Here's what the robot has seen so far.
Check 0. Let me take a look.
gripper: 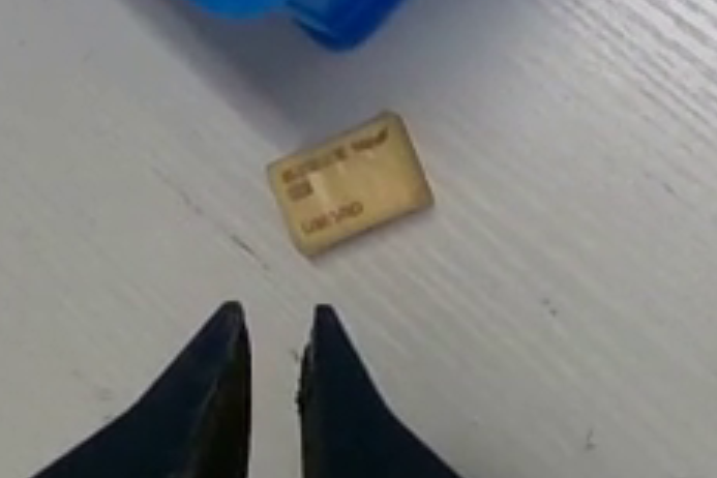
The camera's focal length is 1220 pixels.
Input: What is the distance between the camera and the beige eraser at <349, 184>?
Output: I'd say 27.6 centimetres.
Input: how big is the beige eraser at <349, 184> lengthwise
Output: Around 3.4 centimetres long.
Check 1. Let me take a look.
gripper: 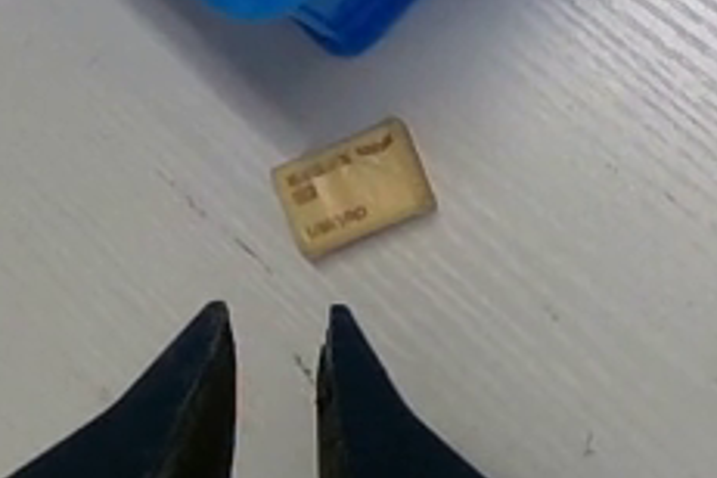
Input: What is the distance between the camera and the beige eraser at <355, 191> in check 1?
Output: Estimated at 27.8 centimetres.
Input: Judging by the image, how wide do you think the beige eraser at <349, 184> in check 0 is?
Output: Roughly 2.2 centimetres.
